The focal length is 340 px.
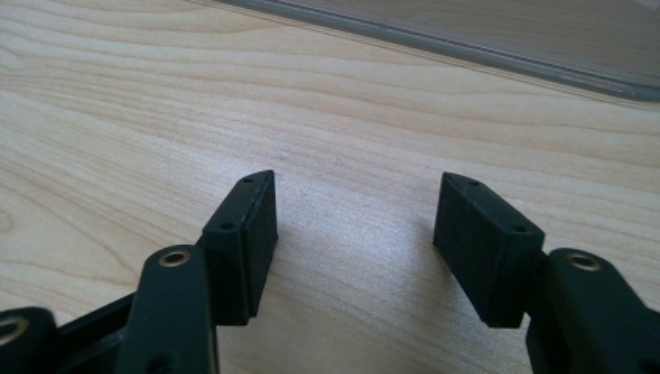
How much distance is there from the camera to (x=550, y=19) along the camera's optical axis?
17.3 cm

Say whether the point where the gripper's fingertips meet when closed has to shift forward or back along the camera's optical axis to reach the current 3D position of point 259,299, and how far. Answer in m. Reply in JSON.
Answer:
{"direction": "back", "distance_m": 0.034}

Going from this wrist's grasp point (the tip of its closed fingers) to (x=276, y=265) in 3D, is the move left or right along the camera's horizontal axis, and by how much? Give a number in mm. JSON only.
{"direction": "left", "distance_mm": 26}

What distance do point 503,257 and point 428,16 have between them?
0.143 m

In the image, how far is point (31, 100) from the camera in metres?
0.140

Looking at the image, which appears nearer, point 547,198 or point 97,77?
point 547,198

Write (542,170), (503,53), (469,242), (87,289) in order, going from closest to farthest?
(469,242), (87,289), (542,170), (503,53)

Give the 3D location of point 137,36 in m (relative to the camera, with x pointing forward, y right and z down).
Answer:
(0.159, -0.091, -0.071)

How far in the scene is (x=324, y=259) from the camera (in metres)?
0.110

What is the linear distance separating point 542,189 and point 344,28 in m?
0.112

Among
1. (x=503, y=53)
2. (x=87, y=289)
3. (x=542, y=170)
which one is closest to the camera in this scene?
(x=87, y=289)

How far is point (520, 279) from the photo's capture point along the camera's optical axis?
0.069 m

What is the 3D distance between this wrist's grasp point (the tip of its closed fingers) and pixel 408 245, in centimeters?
2.2

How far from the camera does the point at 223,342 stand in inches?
3.56

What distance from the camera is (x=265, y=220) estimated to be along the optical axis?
0.282 ft

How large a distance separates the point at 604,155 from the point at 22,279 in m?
0.210

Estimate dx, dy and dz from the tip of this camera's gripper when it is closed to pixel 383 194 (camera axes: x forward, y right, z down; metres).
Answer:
(0.009, 0.011, -0.004)

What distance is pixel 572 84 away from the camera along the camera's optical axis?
15.0 cm

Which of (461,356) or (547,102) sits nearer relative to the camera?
(461,356)

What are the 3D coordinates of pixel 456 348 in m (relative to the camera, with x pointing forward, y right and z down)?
(0.098, 0.037, 0.047)

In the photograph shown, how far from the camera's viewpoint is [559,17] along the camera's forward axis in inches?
6.83

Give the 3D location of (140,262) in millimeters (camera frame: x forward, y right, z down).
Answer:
(109, -61, 25)

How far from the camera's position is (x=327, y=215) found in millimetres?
117

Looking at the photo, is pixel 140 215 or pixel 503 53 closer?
pixel 140 215

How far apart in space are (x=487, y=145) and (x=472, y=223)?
67 mm

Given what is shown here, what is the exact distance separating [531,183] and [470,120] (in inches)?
1.32
